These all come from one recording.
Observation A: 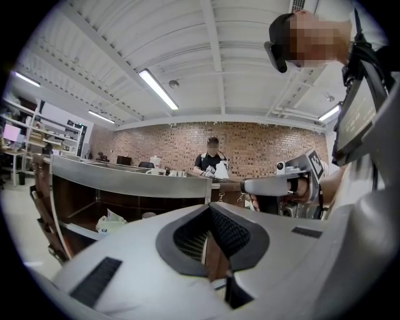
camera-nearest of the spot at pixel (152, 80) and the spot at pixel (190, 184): the spot at pixel (190, 184)
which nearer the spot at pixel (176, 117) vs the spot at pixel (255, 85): the spot at pixel (255, 85)
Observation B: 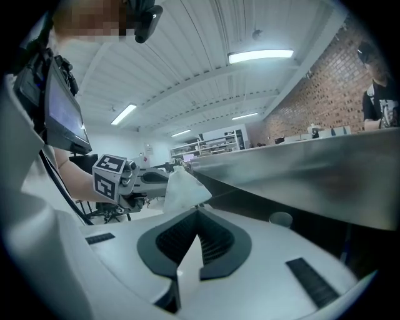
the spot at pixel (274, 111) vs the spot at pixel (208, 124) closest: the spot at pixel (274, 111)
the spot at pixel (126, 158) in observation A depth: 8 ft
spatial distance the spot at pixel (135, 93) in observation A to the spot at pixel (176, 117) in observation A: 4 ft
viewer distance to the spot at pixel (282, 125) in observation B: 7 ft
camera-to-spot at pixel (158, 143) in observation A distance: 8 ft
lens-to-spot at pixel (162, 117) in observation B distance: 10 ft
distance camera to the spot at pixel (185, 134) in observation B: 13 ft
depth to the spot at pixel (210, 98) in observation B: 8 ft
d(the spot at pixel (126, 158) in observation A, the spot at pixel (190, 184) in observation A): 10 ft
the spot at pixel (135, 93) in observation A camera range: 6 ft
